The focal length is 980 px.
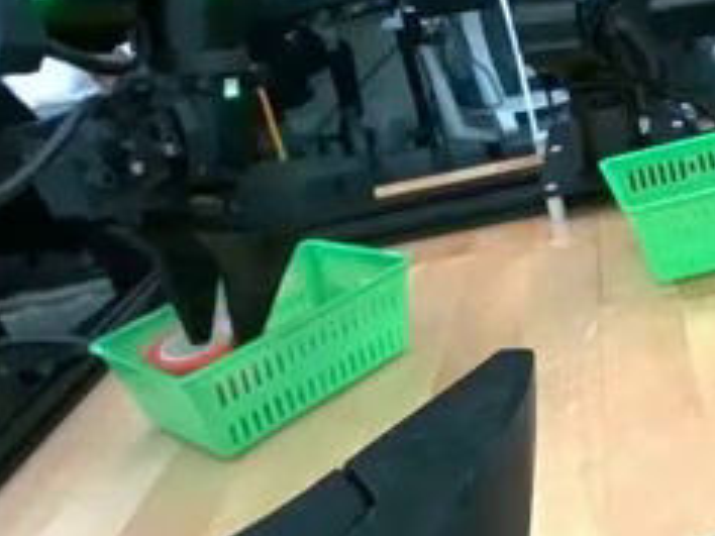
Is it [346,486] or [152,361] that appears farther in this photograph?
[152,361]

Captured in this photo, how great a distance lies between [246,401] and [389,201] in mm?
364

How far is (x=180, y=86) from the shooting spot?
18.90 inches

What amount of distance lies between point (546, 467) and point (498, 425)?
37.8 centimetres

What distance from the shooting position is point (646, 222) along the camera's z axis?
57.5cm

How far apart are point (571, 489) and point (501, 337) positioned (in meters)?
0.17

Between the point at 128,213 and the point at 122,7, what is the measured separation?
94mm

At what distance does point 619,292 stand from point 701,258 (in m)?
0.06

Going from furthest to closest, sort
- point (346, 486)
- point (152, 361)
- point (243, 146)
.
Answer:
point (152, 361), point (243, 146), point (346, 486)

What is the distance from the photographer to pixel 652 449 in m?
0.43

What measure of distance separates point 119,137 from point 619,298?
0.30 m

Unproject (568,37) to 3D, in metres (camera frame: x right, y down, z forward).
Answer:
(0.151, -0.165, 0.685)

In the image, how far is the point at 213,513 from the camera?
0.51 meters

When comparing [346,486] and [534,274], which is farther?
[534,274]

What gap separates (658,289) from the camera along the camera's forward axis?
23.14 inches

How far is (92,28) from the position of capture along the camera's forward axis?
46.3cm

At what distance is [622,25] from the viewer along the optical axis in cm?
70.2

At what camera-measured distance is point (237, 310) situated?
1.802ft

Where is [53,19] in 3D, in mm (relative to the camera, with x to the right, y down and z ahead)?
(-125, -106, 450)

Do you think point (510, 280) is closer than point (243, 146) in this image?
No

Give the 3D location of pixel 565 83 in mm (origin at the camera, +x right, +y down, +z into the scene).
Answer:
(157, -140, 727)

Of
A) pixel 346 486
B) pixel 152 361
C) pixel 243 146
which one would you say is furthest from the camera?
pixel 152 361

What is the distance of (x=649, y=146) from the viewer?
0.73 m
